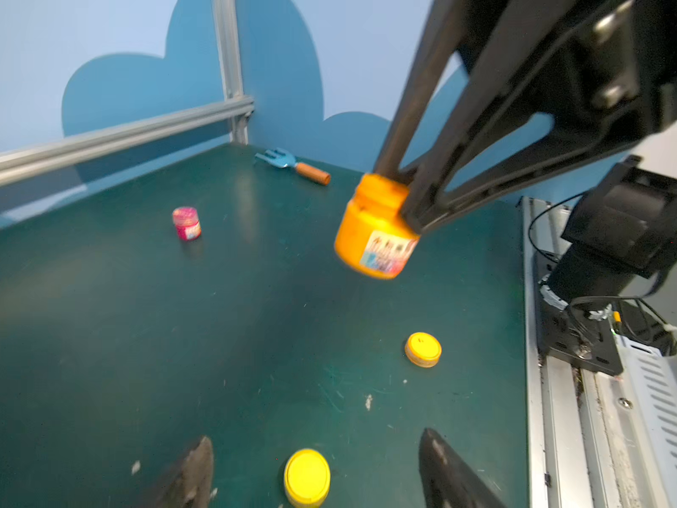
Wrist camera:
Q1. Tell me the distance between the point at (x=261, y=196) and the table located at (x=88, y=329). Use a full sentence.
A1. The real-world distance between the point at (x=261, y=196) and the table located at (x=88, y=329) is approximately 12.6 inches.

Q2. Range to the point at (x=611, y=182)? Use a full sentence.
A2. Along the camera's viewing axis, the point at (x=611, y=182) is 11.8 inches out.

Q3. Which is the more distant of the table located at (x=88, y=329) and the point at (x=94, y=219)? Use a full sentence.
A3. Of the table located at (x=88, y=329) and the point at (x=94, y=219), the camera is farther from the point at (x=94, y=219).

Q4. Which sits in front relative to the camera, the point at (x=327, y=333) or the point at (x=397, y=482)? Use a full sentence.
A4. Between the point at (x=327, y=333) and the point at (x=397, y=482), the lens is nearest to the point at (x=397, y=482).

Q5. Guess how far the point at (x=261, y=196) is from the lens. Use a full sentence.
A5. The distance between the camera and the point at (x=261, y=196) comes out to 20.1 inches.

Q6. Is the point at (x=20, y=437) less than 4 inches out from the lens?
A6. No.

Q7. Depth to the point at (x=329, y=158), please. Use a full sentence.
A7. From the lens, the point at (x=329, y=158) is about 28.0 inches away.

